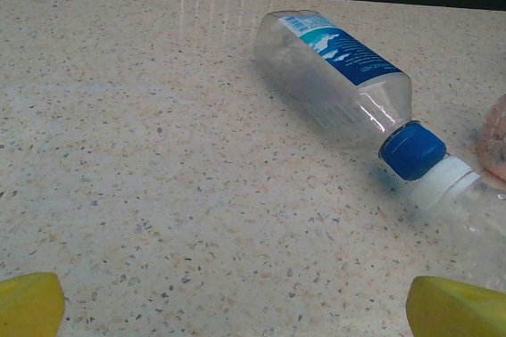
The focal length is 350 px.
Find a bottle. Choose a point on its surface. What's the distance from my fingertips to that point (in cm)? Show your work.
Where the fingertips would meet: pixel (233, 294), depth ~ 9.3 cm
Bottle: pixel (354, 92), depth ~ 21.0 cm
Ahead = object depth - fingertip depth = 21.0 - 9.3 = 11.7 cm
Right of the fingertips ~ 7.5 cm
Down from the fingertips ~ -8.0 cm
Distance = sqrt(ahead**2 + right**2 + down**2) = sqrt(11.7**2 + 7.5**2 + (-8.0)**2) = 16.0 cm
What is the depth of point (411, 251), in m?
0.196
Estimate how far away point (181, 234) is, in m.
0.189
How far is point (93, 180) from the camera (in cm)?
20.7
